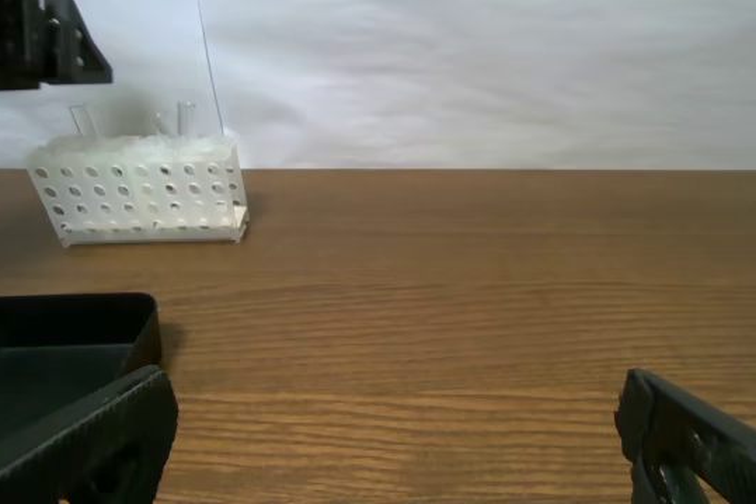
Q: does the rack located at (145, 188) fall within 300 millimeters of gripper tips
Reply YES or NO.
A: NO.
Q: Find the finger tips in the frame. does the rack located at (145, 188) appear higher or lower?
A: Higher.
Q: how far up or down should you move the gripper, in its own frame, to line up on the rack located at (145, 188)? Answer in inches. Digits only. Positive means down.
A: +3.0
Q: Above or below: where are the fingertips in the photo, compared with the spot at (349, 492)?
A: Above.
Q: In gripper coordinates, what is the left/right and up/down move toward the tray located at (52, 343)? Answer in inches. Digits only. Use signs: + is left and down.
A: (+10.1, +5.6)
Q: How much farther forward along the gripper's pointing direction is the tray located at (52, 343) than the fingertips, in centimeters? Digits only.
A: 18.8
